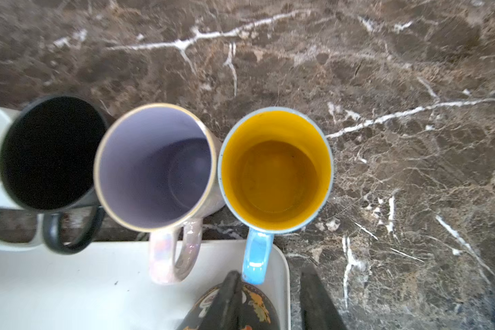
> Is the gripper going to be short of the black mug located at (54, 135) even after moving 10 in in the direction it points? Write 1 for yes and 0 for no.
0
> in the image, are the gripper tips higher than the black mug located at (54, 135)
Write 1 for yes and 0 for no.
0
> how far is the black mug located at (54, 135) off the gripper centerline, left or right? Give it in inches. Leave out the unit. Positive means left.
7.7
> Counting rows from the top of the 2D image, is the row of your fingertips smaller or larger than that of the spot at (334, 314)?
smaller
